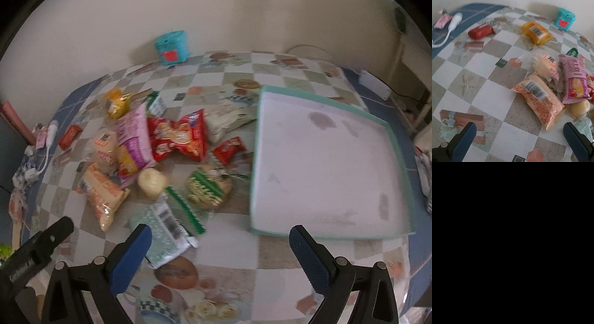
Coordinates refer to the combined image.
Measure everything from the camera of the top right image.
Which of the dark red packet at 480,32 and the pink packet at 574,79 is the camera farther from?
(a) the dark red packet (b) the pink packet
a
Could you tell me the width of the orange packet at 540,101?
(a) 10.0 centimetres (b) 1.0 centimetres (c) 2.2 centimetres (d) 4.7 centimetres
d
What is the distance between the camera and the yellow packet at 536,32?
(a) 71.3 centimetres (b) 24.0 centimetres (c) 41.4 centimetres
b
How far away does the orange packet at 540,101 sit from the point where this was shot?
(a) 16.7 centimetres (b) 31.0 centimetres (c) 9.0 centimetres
a
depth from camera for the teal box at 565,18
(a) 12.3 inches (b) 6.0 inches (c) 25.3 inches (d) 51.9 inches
a
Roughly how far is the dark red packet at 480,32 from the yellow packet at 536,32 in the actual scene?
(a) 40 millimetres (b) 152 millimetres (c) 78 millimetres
b
